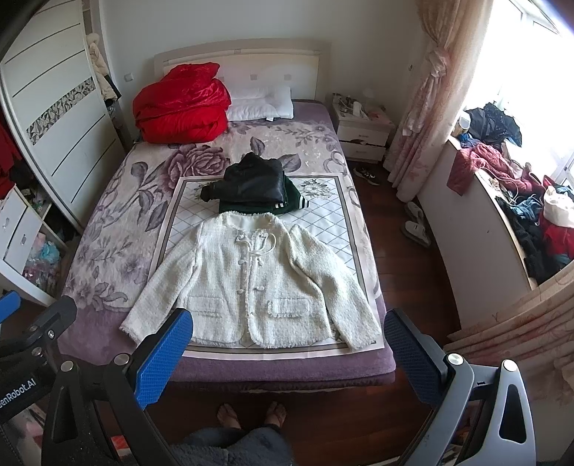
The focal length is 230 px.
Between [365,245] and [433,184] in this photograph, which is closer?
[365,245]

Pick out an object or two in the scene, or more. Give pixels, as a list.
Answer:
- clothes-piled ledge [527,215]

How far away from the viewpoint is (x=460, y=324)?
1.031 m

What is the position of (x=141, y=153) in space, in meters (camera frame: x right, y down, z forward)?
(-0.989, -0.554, 1.246)

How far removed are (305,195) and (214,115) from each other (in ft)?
2.599

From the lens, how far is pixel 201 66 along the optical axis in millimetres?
1200

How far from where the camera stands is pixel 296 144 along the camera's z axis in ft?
4.243

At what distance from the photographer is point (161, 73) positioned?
130.2cm

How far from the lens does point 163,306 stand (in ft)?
2.226

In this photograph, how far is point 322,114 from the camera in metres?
1.562

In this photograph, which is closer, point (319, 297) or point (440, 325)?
point (319, 297)

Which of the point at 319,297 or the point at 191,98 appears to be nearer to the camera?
the point at 319,297

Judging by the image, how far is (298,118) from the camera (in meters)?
1.498

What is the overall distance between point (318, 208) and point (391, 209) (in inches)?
35.69

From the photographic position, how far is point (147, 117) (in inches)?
41.94

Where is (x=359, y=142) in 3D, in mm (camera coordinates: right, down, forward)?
(603, -770, 1744)

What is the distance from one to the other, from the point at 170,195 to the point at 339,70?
1.593 meters

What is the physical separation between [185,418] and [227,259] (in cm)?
86.0
